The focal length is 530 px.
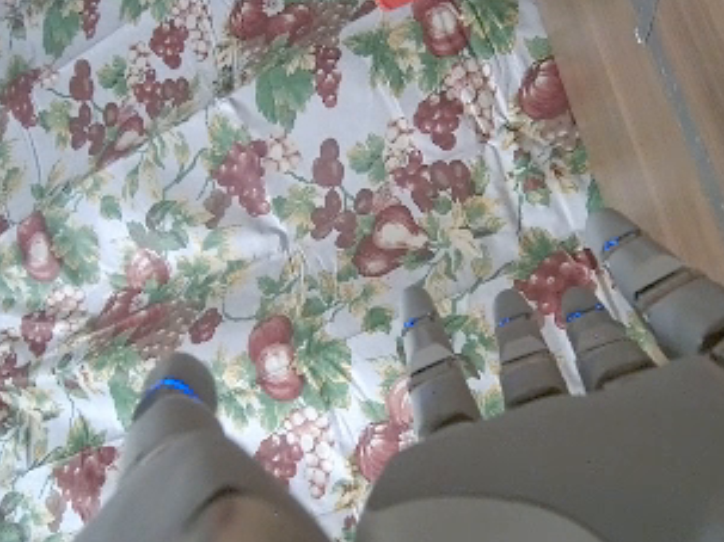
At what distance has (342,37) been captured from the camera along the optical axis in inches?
25.24

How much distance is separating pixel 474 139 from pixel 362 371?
264 millimetres

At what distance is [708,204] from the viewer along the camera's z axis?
0.256 meters

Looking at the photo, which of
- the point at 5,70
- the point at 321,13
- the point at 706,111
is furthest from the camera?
the point at 5,70

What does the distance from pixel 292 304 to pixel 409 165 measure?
0.195 m

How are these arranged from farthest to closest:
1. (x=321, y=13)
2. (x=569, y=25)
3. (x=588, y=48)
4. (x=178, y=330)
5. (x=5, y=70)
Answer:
(x=5, y=70) → (x=321, y=13) → (x=178, y=330) → (x=569, y=25) → (x=588, y=48)

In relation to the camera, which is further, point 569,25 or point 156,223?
point 156,223

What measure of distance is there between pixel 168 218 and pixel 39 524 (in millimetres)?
371

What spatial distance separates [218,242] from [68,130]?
0.304 m

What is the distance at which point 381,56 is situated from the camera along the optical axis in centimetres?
62.3

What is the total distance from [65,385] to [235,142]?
0.346 m

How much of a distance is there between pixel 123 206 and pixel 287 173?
8.84 inches

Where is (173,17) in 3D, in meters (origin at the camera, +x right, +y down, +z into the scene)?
(-0.257, -0.319, 0.762)

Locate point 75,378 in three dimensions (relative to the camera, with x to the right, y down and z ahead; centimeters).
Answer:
(-34.7, 12.2, 66.8)

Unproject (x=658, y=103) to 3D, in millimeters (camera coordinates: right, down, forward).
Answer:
(168, -87, 292)

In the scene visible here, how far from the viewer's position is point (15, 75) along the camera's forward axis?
2.737ft

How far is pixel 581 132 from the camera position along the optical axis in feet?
1.693

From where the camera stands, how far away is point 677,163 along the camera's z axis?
0.934 feet

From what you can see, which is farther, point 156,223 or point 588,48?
point 156,223

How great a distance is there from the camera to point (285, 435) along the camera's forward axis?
574 millimetres

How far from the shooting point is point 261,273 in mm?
640

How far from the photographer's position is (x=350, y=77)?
633mm

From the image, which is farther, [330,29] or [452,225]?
[330,29]
